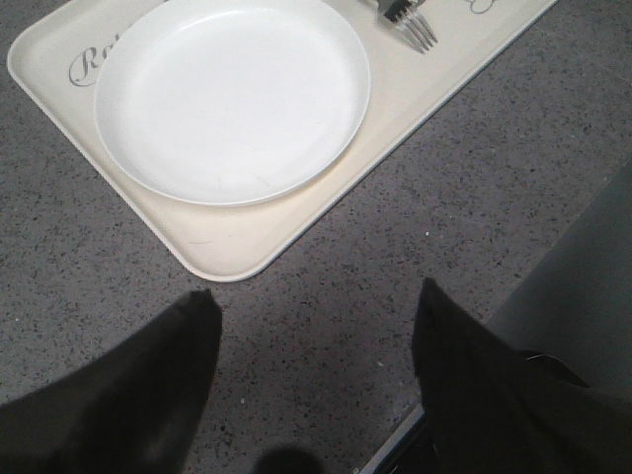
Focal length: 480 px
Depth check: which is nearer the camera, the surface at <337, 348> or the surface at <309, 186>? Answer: The surface at <337, 348>
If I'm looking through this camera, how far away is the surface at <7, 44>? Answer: 14.9 inches
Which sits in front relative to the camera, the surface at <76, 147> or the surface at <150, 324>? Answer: The surface at <150, 324>
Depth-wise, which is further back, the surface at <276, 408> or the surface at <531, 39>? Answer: The surface at <531, 39>
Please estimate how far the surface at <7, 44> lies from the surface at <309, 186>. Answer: 10.7 inches
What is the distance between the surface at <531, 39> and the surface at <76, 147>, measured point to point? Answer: 12.8 inches
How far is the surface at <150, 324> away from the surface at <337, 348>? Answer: 7.3 inches
